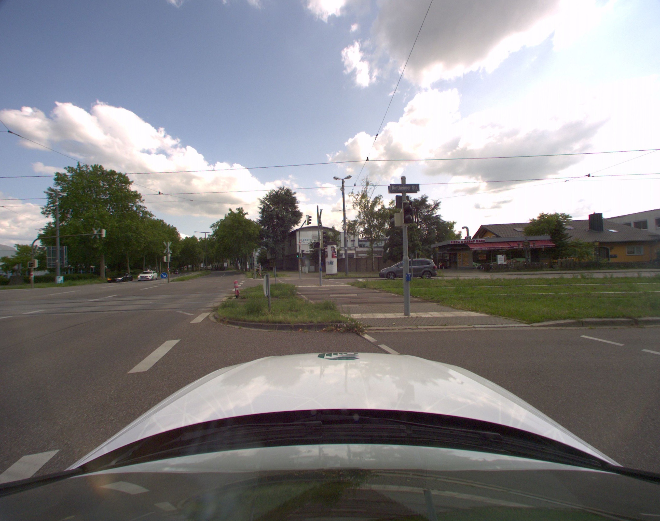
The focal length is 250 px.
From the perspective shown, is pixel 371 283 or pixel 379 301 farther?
pixel 371 283

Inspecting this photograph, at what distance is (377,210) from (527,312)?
31.7 m

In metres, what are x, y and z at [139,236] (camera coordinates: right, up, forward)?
(-31.72, 3.60, 40.17)

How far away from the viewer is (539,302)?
7.73m

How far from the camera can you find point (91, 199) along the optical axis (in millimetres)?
38964

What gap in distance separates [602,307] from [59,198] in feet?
182

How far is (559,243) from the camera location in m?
29.8

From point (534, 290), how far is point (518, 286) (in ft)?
7.02

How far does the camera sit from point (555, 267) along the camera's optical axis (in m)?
27.9

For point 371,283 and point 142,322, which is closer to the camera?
point 142,322

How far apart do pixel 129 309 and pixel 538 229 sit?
40.7m

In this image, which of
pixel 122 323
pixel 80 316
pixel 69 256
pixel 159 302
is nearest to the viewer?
pixel 122 323

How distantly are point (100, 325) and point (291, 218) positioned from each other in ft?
150

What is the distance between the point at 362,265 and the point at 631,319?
35094 mm

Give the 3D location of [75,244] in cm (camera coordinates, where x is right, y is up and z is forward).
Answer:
(-3611, 201, 3437)

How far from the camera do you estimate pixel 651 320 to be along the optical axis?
17.2 ft

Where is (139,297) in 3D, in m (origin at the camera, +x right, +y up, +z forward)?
(-10.45, -2.06, 13.26)

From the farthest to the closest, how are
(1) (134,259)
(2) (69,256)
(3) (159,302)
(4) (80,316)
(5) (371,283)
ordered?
(1) (134,259), (2) (69,256), (5) (371,283), (3) (159,302), (4) (80,316)

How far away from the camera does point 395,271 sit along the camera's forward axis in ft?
68.1

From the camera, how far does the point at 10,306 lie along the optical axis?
37.7 ft

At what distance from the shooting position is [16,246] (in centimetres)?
6643

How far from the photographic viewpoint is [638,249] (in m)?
33.2

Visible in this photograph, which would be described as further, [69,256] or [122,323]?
[69,256]
